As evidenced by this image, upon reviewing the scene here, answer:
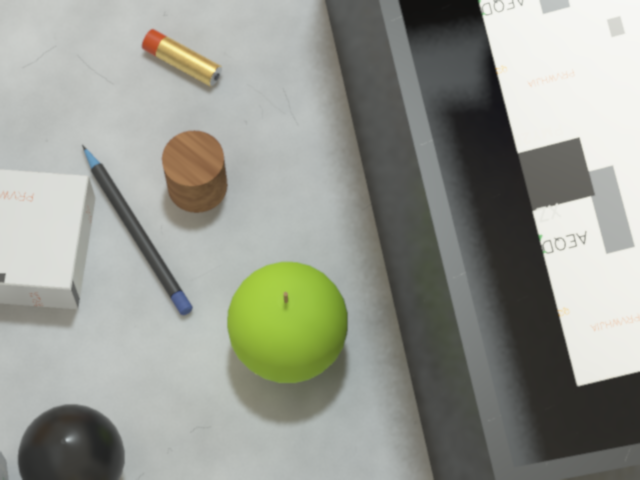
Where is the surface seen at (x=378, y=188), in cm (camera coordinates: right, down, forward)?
(3.2, -2.9, 93.4)

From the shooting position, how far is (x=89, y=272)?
3.190 feet

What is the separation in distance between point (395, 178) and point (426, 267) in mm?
74

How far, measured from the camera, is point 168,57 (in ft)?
3.339

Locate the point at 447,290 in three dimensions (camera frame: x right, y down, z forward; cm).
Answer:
(5.6, 2.2, 73.4)

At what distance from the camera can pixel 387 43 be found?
0.786 m

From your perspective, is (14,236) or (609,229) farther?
(14,236)

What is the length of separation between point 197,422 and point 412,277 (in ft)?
0.537

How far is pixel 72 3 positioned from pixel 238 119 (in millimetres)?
133

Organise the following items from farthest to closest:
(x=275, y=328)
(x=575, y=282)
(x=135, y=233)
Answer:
(x=135, y=233)
(x=275, y=328)
(x=575, y=282)

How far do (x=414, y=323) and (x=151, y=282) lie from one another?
0.568ft

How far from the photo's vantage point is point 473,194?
0.987 metres

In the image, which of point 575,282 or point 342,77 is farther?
point 342,77

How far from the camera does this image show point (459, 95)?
3.328 ft

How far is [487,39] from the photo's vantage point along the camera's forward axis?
3.379ft

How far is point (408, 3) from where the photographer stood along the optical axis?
104.1 centimetres

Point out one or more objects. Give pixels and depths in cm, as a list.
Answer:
- cylinder (195,171): 95.8 cm
- pen (139,234): 97.3 cm

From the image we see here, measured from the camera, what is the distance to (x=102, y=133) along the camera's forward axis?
1.009 meters
